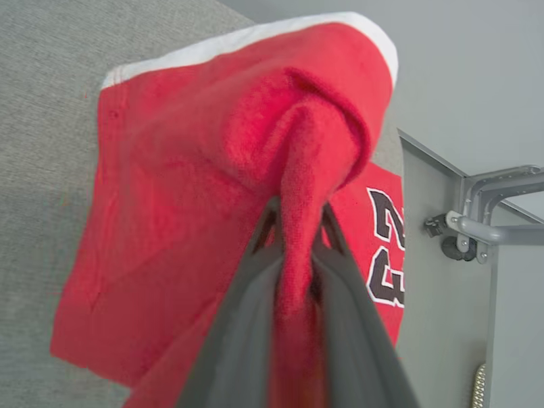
Seen from the camera, pixel 62,56 lies at a depth of 19.1 cm.
Comparing how far pixel 334,2 and pixel 92,136 are from the camera, the nearer is pixel 92,136.
The camera's distance to pixel 492,354 is greater than its distance to pixel 26,330 by 56.4 cm.
The distance from the camera to pixel 19,158 comes out to 17.3 cm.
